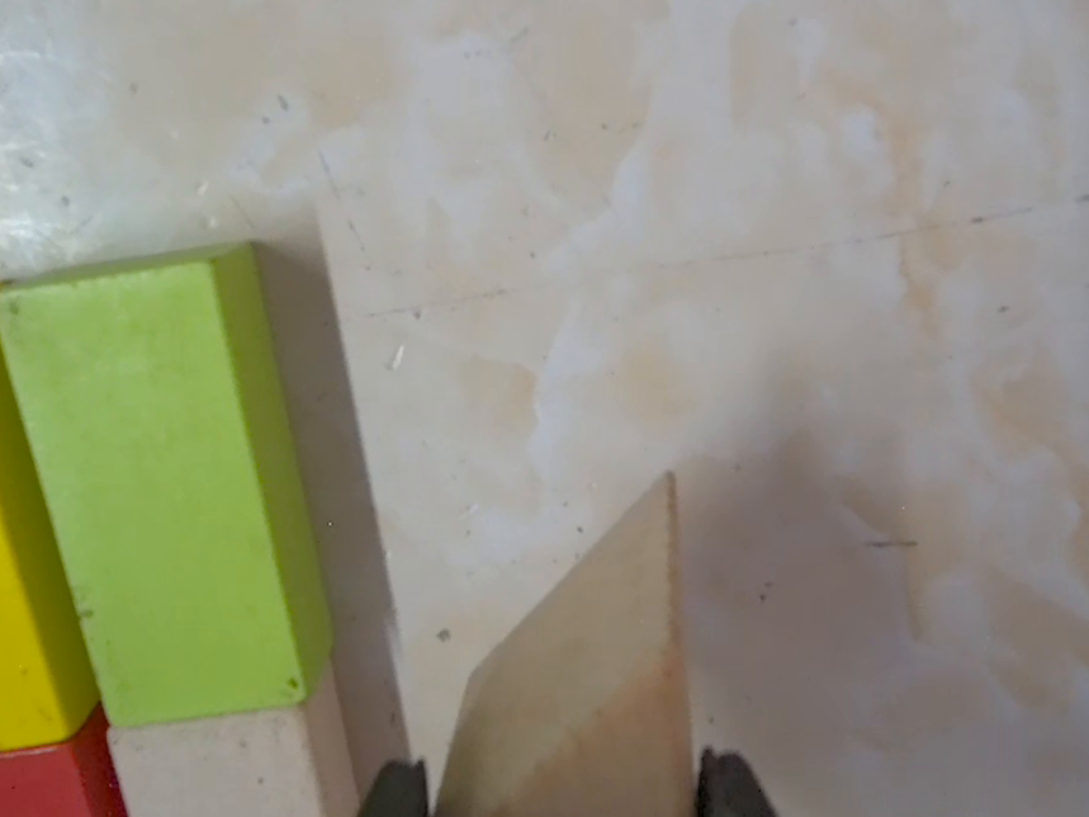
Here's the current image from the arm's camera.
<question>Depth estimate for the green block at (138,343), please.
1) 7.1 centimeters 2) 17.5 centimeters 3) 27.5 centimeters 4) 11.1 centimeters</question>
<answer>4)</answer>
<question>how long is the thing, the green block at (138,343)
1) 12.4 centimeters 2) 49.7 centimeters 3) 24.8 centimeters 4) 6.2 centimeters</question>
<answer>4)</answer>
